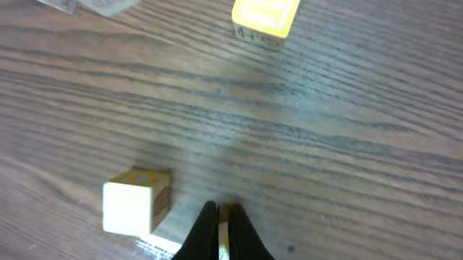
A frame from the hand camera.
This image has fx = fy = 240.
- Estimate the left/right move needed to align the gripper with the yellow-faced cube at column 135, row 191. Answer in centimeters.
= left 5.5
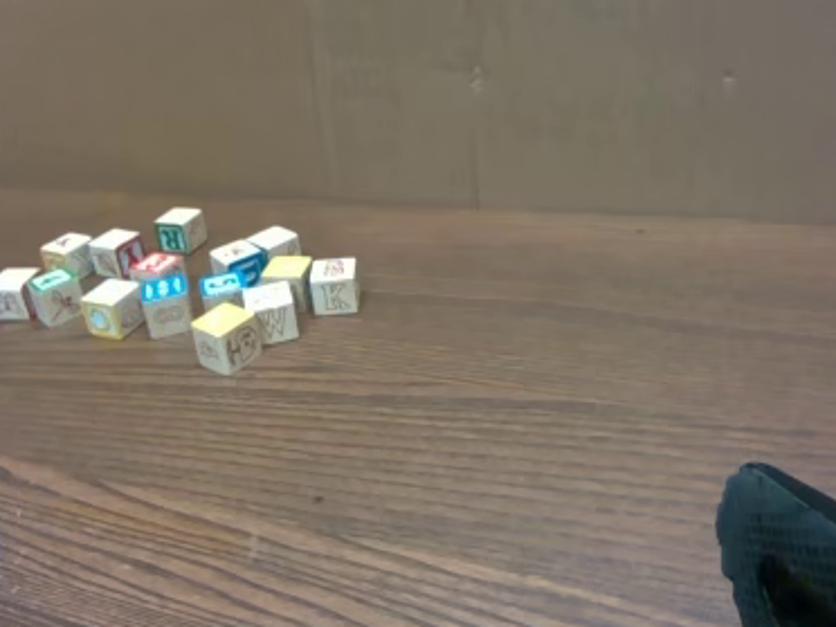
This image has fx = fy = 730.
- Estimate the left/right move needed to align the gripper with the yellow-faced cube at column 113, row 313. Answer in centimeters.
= left 18.1
